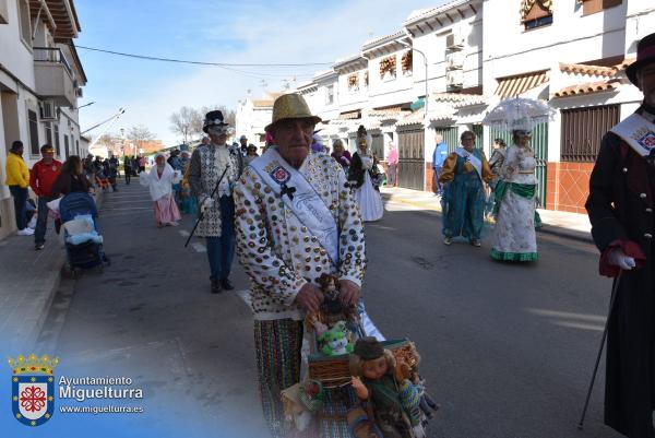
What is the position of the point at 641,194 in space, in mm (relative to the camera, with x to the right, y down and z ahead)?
(1635, -125, 2887)

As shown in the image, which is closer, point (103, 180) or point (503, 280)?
point (503, 280)

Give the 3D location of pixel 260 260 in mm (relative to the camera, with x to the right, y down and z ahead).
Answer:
(-301, 186, 2482)

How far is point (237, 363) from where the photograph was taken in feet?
14.5

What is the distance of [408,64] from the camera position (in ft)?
79.5

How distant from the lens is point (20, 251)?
9297 millimetres

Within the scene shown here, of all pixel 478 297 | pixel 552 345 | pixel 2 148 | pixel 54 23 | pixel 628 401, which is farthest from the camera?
pixel 54 23

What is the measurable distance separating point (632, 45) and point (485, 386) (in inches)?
443

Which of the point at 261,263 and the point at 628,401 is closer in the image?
the point at 261,263

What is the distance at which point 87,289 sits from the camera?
7.03 metres

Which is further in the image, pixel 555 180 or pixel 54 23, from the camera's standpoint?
pixel 54 23

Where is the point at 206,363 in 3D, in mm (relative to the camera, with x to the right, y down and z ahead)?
(-964, 1152, 4430)

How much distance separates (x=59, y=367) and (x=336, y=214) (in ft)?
9.97

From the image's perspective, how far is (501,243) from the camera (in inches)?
314

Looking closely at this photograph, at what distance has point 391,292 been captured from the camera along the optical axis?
6469 mm

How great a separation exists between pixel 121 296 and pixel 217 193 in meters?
1.73

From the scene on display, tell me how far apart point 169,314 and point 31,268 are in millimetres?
3294

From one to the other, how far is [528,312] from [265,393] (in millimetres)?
3752

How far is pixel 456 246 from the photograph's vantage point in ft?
30.8

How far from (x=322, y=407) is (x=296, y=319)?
46 cm

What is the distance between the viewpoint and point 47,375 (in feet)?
10.1

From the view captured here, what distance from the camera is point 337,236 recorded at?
2674 millimetres

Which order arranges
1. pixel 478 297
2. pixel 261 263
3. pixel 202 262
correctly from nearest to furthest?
1. pixel 261 263
2. pixel 478 297
3. pixel 202 262
